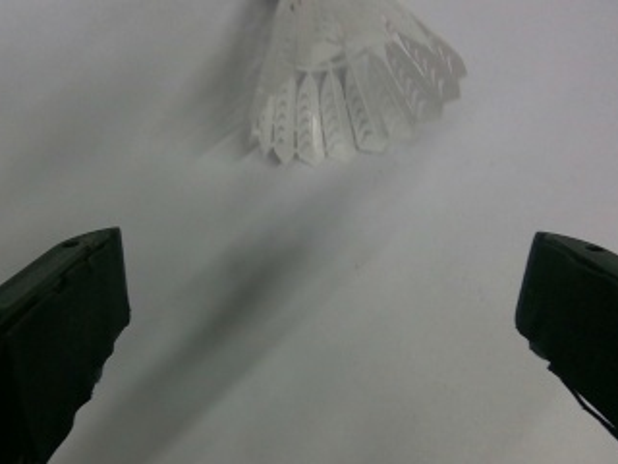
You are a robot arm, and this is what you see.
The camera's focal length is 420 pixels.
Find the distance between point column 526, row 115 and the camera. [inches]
6.7 inches.
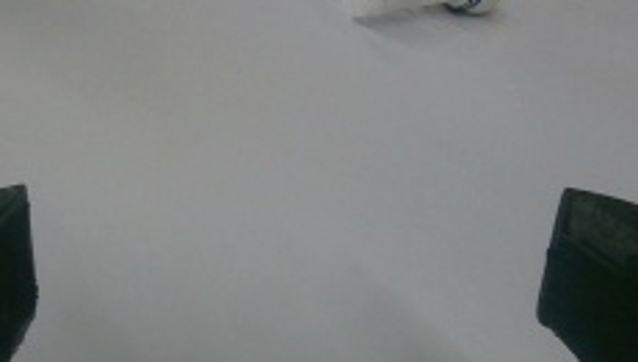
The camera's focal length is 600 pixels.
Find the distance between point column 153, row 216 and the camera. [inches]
7.2 inches.
